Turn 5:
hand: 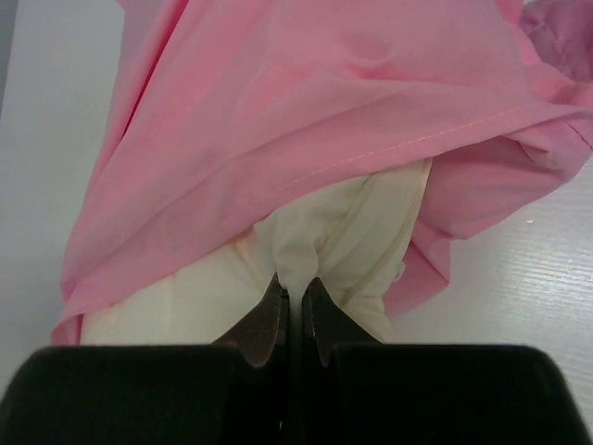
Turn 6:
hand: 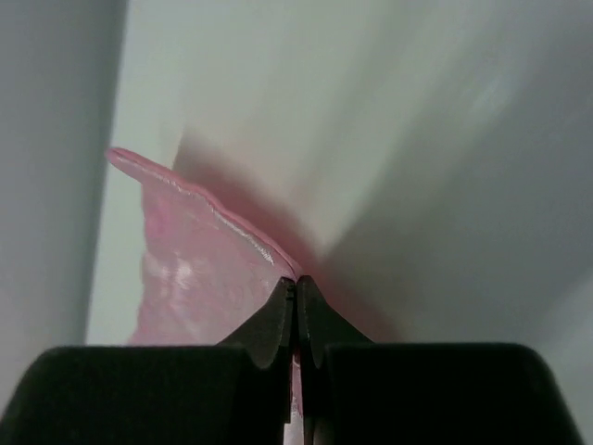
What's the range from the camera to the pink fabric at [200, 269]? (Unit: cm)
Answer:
19.5 centimetres
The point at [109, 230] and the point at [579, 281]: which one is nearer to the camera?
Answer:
the point at [579, 281]
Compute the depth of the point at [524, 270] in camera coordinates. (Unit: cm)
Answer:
10.6 centimetres
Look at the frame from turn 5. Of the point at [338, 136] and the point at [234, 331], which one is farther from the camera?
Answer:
the point at [338, 136]
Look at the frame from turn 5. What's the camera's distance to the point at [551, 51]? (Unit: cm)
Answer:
21.6 centimetres
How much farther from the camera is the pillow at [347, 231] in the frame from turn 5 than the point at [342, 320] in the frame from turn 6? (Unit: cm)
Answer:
4.7 centimetres
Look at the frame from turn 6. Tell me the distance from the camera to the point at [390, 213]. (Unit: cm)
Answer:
12.7 centimetres
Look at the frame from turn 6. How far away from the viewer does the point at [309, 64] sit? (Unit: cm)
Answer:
13.0 centimetres
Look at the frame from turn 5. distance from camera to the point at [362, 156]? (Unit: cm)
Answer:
14.7 centimetres
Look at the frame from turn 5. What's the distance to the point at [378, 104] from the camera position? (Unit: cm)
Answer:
15.0 centimetres
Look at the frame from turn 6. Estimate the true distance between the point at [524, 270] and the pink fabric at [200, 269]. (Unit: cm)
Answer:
15.0 centimetres
